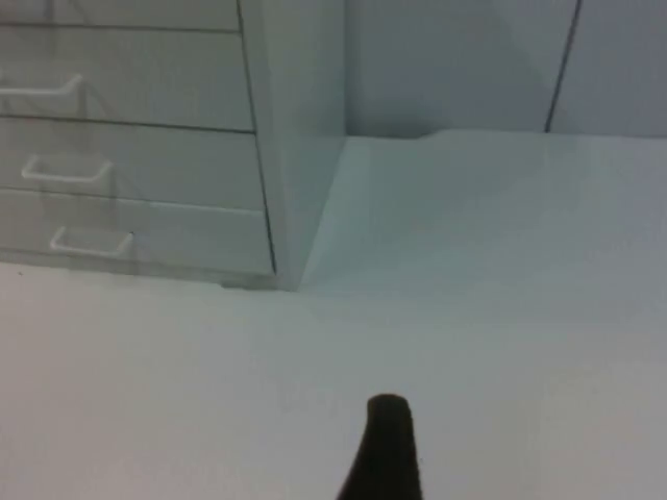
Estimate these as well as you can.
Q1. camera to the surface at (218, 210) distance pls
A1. About 52.3 cm.

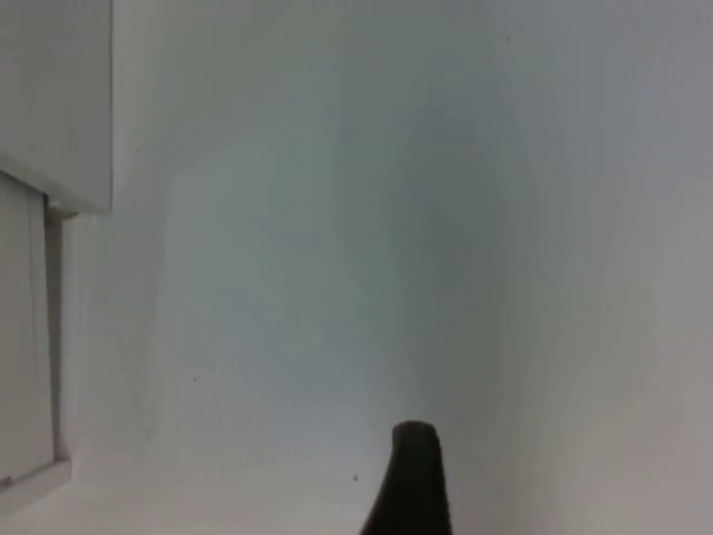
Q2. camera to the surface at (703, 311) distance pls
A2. About 35.3 cm.

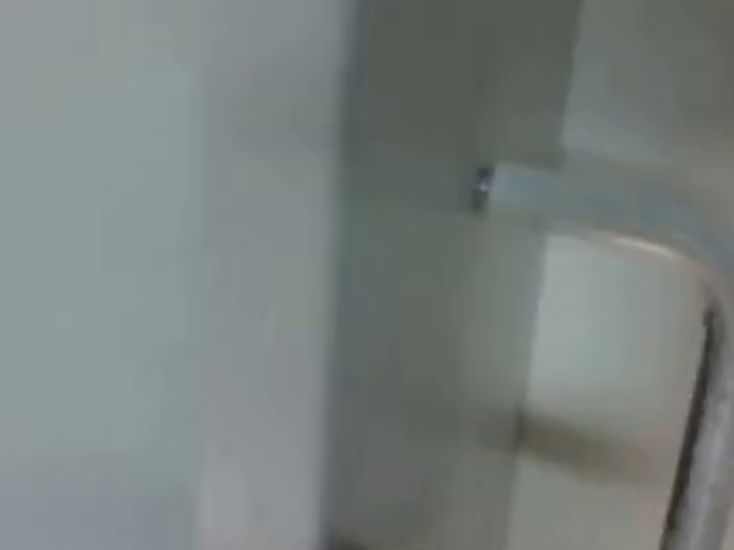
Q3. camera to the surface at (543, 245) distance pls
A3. About 16.0 cm.

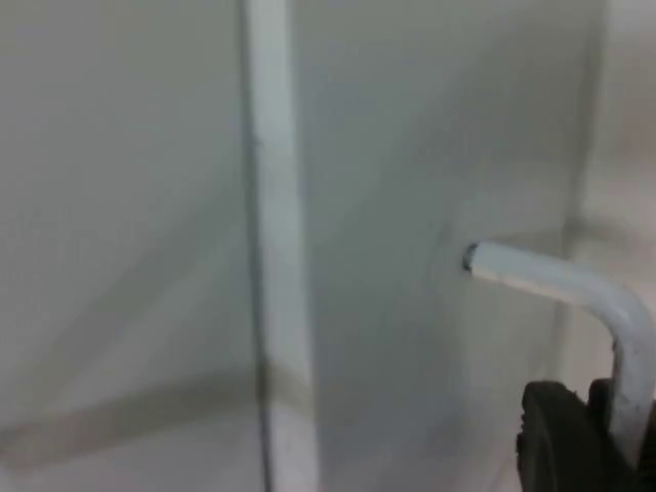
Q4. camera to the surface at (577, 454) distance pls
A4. About 9.0 cm.

